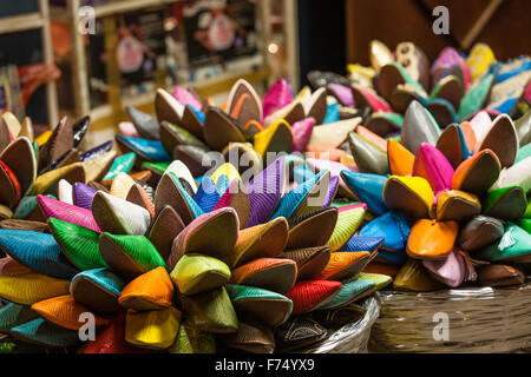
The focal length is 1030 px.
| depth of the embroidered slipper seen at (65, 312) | 145.4 cm |
